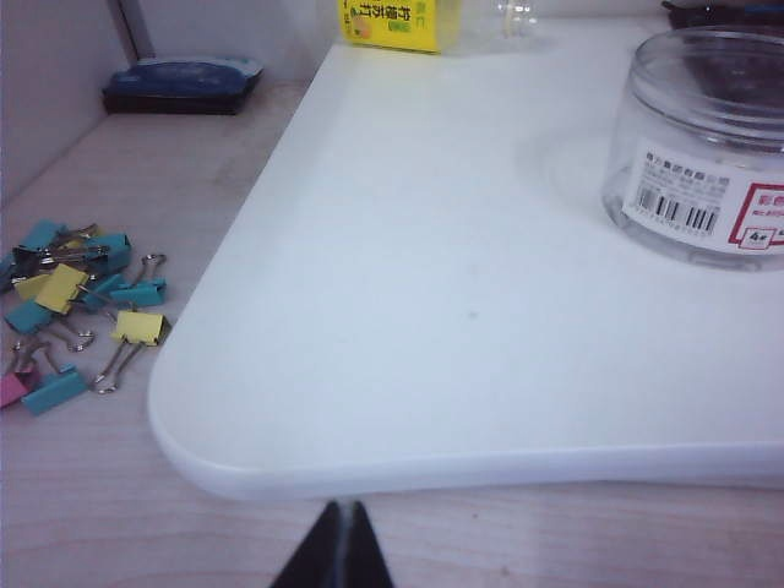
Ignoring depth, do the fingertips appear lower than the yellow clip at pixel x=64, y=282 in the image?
Yes

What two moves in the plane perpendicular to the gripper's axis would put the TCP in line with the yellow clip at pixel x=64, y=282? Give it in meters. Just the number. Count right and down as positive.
-0.176, 0.062

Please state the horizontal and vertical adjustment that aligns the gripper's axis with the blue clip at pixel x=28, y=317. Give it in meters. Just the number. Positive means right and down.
-0.189, 0.073

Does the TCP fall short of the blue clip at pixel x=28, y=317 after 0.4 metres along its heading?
No

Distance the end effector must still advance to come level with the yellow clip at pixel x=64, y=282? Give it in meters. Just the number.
0.203

